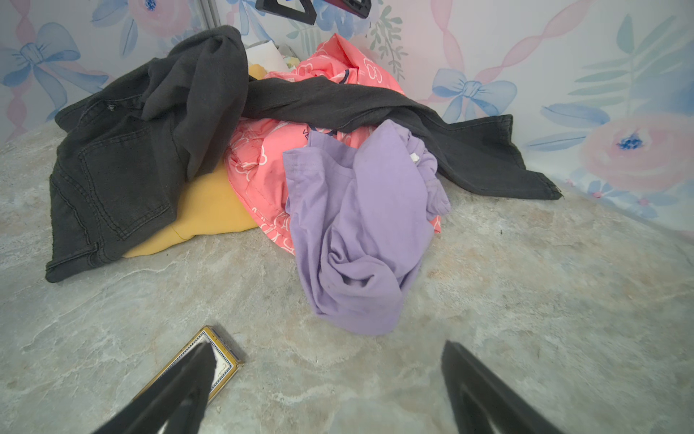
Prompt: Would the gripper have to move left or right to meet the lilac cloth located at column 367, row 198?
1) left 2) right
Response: 2) right

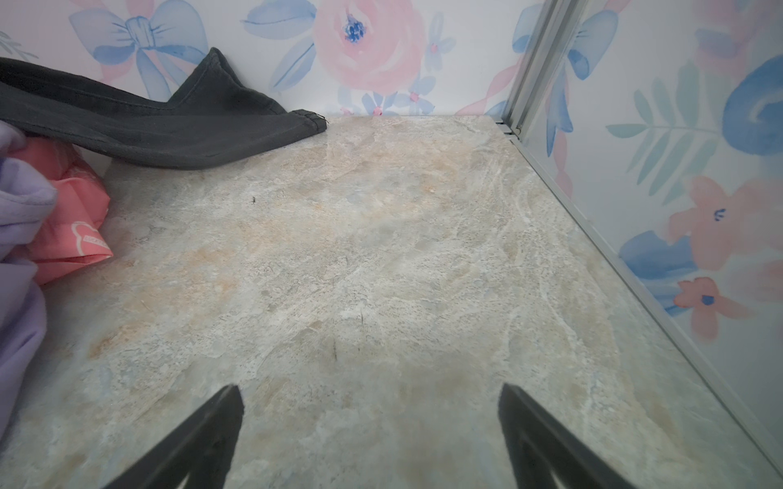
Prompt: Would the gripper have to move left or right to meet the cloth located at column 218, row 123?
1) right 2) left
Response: 2) left

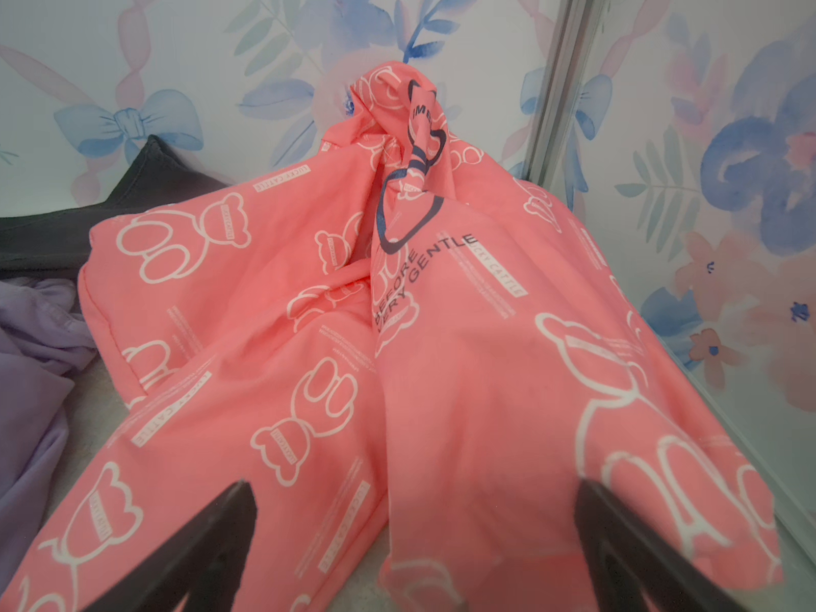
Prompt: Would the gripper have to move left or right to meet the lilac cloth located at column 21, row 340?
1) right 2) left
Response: 2) left

